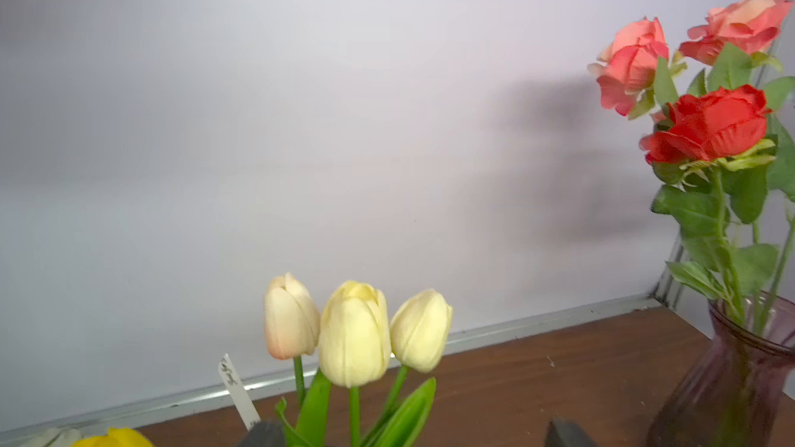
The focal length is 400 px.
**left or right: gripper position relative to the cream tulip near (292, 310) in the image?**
right

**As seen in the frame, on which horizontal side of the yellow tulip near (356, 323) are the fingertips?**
right

